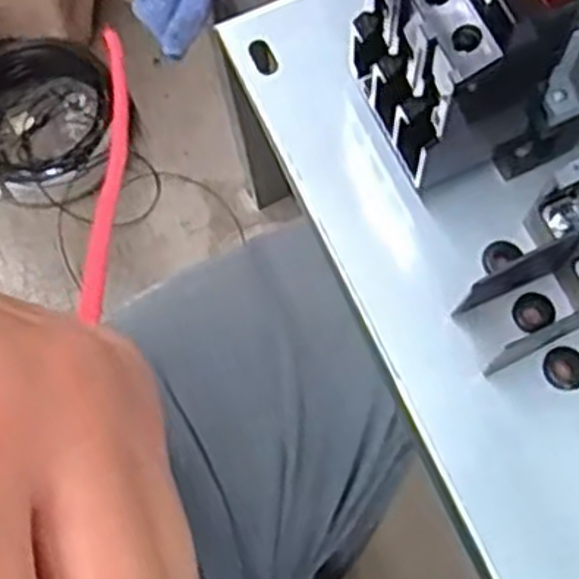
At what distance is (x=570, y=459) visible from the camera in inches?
14.35

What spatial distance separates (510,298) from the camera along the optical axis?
381mm

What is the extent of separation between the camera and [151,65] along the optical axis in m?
1.149

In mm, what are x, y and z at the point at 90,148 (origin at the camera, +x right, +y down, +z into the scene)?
(-227, -162, 1037)

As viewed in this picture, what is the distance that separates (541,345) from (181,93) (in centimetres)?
88.8

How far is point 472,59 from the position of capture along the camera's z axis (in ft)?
0.963

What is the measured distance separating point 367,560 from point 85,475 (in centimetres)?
87.4

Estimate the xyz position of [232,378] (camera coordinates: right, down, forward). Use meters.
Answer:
(-0.031, 0.048, 0.513)

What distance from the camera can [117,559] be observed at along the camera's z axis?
16.6 cm

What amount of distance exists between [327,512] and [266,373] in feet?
0.275

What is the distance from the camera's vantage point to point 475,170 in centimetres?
39.8

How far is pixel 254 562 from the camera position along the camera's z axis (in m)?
0.494

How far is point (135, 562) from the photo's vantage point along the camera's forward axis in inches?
6.58

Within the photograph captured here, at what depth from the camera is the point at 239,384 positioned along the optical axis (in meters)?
0.512

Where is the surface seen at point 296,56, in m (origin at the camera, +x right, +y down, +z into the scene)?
(0.003, -0.109, 0.417)
